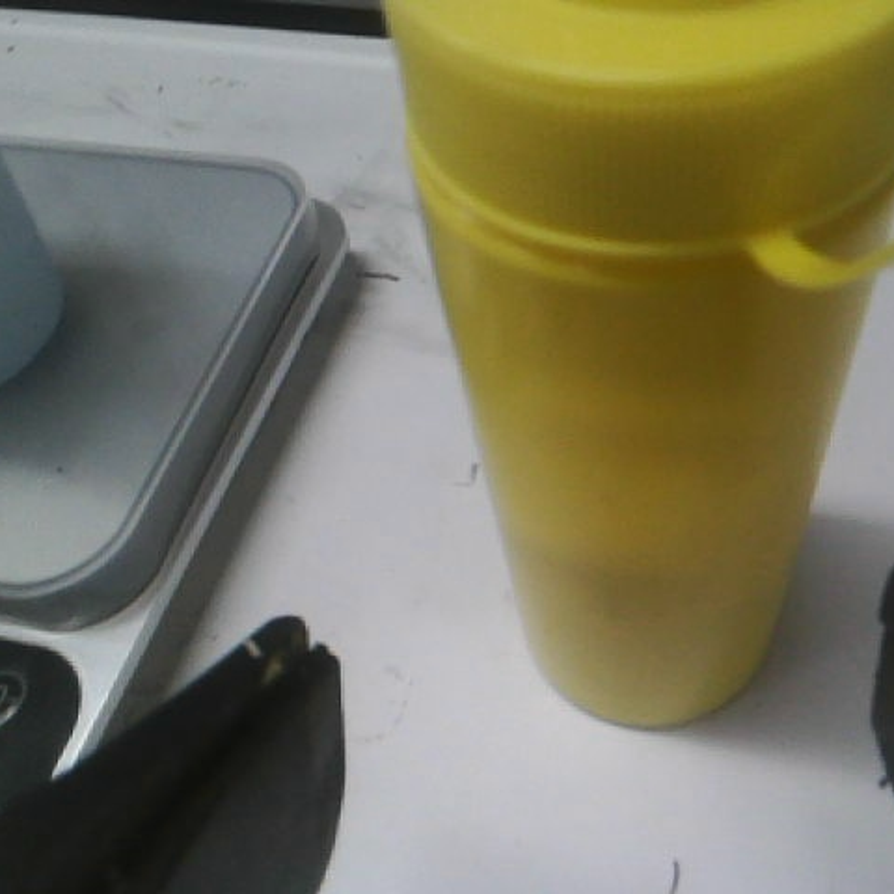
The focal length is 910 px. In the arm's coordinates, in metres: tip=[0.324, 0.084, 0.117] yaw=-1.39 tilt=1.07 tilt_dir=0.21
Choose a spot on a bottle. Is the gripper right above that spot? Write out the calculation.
Bottle: pixel (654, 354)
Going straight down, the gripper lands at: (636, 884)
Gap right in the image: about 0.008 m
Gap up in the image: about 0.024 m
Image right, in the arm's axes = (cos(yaw), sin(yaw)) = (cos(-1.39), sin(-1.39)) = (0.180, -0.984)
Image up, in the arm's axes = (-sin(yaw), cos(yaw)) = (0.984, 0.180)
Move = gap right * image right + gap up * image up = 0.008 * (0.180, -0.984) + 0.024 * (0.984, 0.180) = (0.025, -0.004) m
Target = tip + move = (0.324, 0.084) + (0.025, -0.004) = (0.349, 0.080) m
Distance to move = sqrt(0.025^2 + (-0.004)^2) = 0.025 m
Lined up (within 0.02 m)? 0.025 >= 0.02, so no
